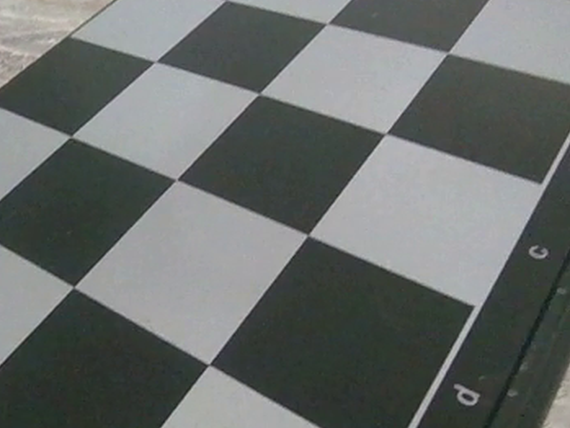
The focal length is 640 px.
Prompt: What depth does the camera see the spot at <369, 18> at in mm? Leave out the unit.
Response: 210

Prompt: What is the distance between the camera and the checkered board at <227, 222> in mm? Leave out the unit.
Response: 156

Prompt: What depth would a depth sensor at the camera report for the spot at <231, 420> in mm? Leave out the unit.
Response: 121

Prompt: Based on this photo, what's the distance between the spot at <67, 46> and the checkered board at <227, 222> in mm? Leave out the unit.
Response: 104

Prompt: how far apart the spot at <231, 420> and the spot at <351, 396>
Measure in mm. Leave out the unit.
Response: 24

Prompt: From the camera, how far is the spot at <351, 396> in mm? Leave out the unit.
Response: 123

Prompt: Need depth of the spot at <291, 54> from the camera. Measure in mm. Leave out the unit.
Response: 201

